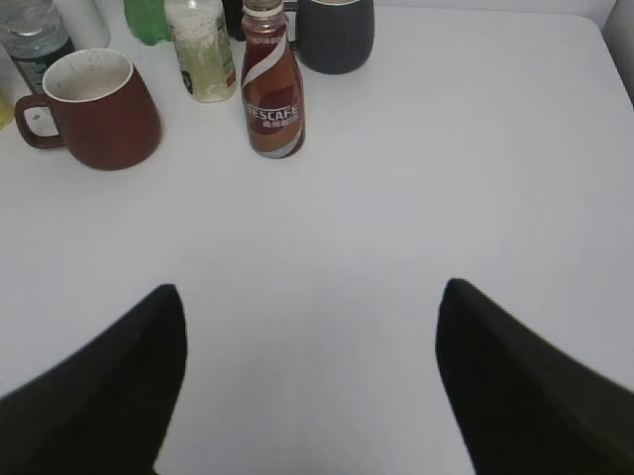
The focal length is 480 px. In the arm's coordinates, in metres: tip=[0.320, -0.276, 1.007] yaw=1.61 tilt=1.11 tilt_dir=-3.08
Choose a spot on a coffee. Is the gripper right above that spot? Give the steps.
Coffee: at (273, 100)
Going straight down, the gripper lands: below the picture
Offset right in the picture ≈ -0.036 m
Offset up in the picture ≈ 0.285 m
Picture right, in the arm's axes = (cos(yaw), sin(yaw)) = (cos(1.61), sin(1.61)) = (-0.039, 0.999)
Picture up, in the arm's axes = (-sin(yaw), cos(yaw)) = (-0.999, -0.039)
Move = offset right × picture right + offset up × picture up = -0.036 × (-0.039, 0.999) + 0.285 × (-0.999, -0.039) = (-0.283, -0.047) m
Goal = tip + move = (0.320, -0.276) + (-0.283, -0.047) = (0.037, -0.323) m
Length of the move = √((-0.283)² + (-0.047)²) = 0.287 m
Lined up (within 0.02 m)? 0.287 ≥ 0.02, so no
